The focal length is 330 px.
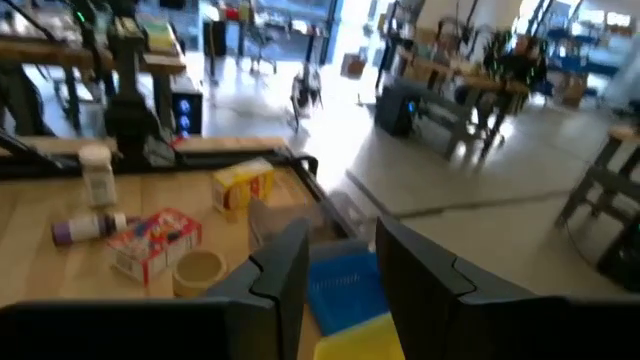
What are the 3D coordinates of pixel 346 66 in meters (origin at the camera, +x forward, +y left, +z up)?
(4.682, -0.414, 1.620)

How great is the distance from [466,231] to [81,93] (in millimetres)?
3292

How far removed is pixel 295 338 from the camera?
0.08 m

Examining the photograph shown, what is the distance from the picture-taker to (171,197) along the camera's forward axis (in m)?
0.64

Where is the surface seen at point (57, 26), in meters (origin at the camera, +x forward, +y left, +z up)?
(1.610, 1.302, 0.763)

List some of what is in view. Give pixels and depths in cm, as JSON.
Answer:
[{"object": "blue bin", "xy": [340, 280], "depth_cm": 52.3}]

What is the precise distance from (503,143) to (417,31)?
67.46 inches

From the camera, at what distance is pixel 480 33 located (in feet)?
11.74

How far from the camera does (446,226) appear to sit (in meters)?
2.23

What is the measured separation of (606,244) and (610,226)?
345 millimetres

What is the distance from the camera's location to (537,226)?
2.45m

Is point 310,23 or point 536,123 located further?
point 536,123

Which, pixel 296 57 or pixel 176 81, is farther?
pixel 296 57

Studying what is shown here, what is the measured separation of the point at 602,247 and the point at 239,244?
2.80 metres

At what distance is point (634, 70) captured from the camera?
4436 millimetres

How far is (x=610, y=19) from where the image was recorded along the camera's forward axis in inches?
169.68

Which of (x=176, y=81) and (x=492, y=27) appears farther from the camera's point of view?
(x=492, y=27)

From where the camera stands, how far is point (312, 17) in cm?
420.1
